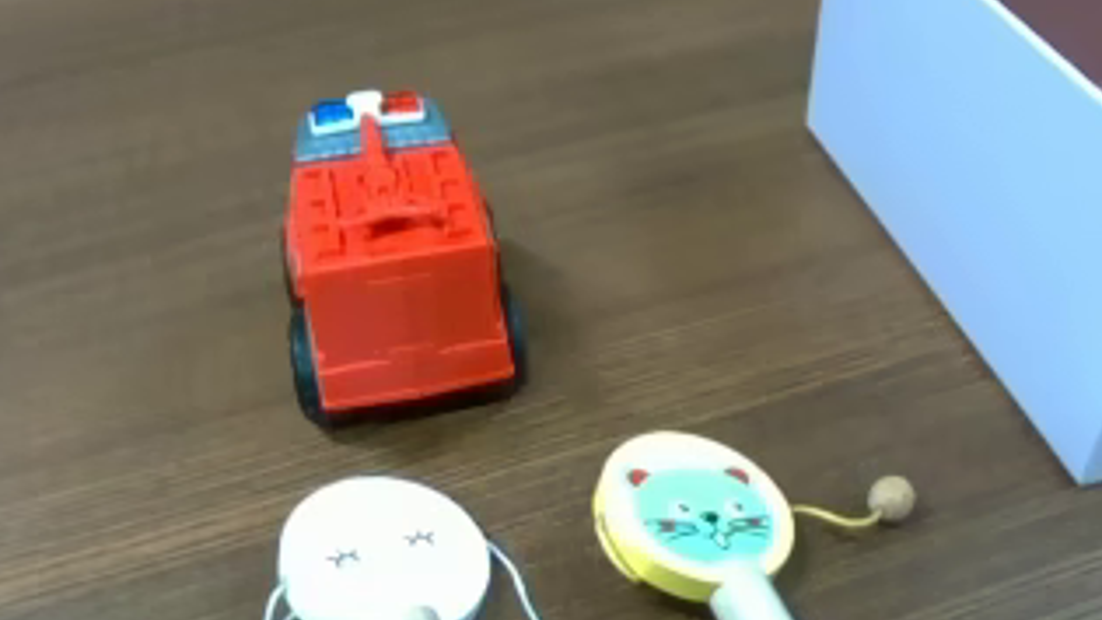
What's the distance between the yellow cat-face rattle drum near [694, 513] and the red toy truck near [407, 320]?
84 mm.
check: width of the red toy truck near [407, 320] < 86 mm? Reply YES or NO.
YES.
Longest visible extent of the red toy truck near [407, 320]?
89 mm.
What's the depth to the red toy truck near [407, 320]?
279 mm.
